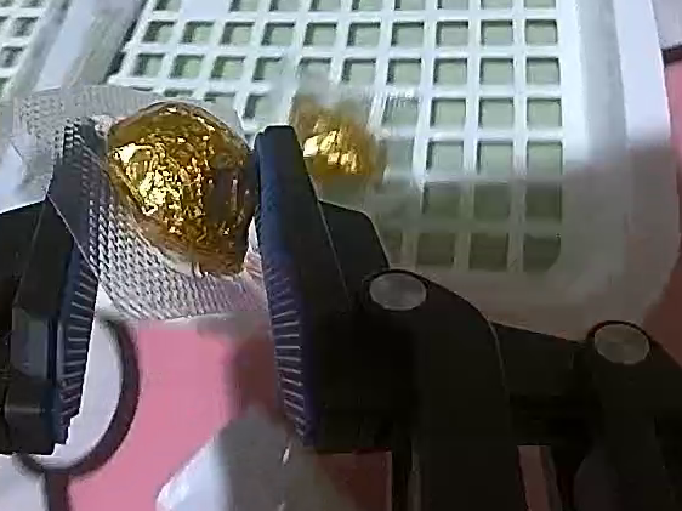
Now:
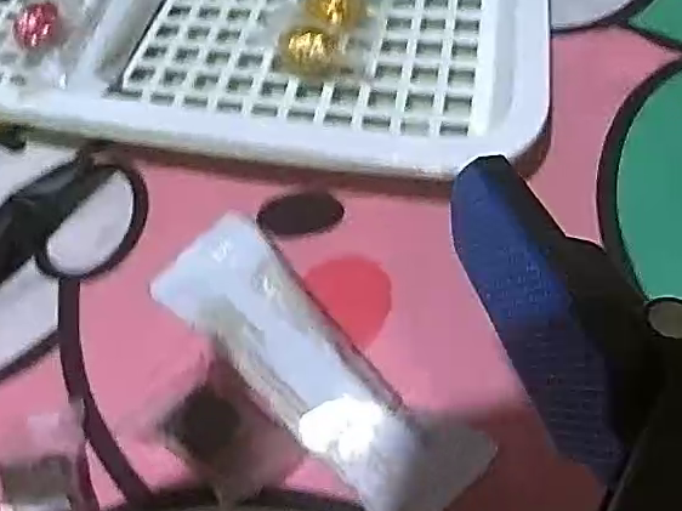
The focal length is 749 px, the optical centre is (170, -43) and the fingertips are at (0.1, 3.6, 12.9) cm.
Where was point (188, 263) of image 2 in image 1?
[204, 473]
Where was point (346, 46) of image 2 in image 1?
[383, 115]
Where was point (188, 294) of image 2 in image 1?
out of view
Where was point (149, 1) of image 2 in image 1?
[106, 49]
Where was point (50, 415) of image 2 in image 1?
out of view
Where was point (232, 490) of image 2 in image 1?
out of view
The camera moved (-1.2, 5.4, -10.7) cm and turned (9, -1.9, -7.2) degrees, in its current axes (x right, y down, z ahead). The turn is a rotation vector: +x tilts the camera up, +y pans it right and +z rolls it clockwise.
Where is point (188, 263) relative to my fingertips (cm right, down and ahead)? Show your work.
Match in image 1: (204, 473)
Lens distortion: too large to triangulate
Depth ≈ 24.8 cm
Right of the camera ≈ 0.6 cm
Down from the camera ≈ 10.8 cm
From the fingertips = (right, down, depth) - fingertips = (0.6, 10.8, 24.8) - (0.1, 3.6, 12.9) = (0.5, 7.2, 11.9) cm
Between the fingers? no
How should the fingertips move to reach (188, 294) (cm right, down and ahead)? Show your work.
Match in image 1: out of view, so can't triangulate
Depth ≈ 23.9 cm
Right of the camera ≈ 0.6 cm
Down from the camera ≈ 11.6 cm
From the fingertips = (right, down, depth) - fingertips = (0.6, 11.6, 23.9) - (0.1, 3.6, 12.9) = (0.5, 8.0, 11.0) cm
Between the fingers? no
